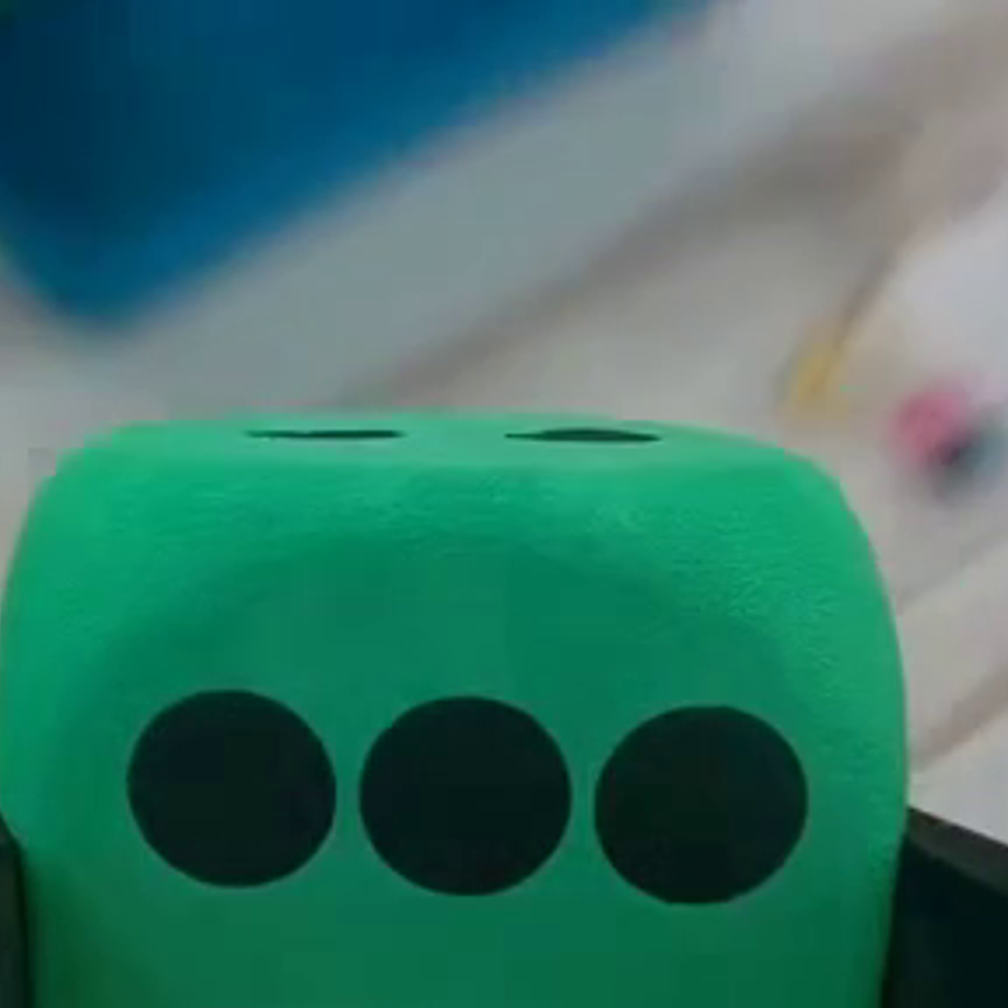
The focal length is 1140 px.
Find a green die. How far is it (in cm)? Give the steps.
Location: (449, 677)
Opposite edges: (22, 838), (897, 838)
Apparent span = 897 - 22 = 875 px
Physical span: about 7.2 cm
Depth = focal length * physical span / apparent span = 1140 * 7.2 / 875 = 9.4 cm
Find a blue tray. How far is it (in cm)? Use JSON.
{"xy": [152, 124], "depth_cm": 29.3}
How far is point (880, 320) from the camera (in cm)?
33.4
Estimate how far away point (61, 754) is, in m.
0.091
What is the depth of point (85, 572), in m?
0.089
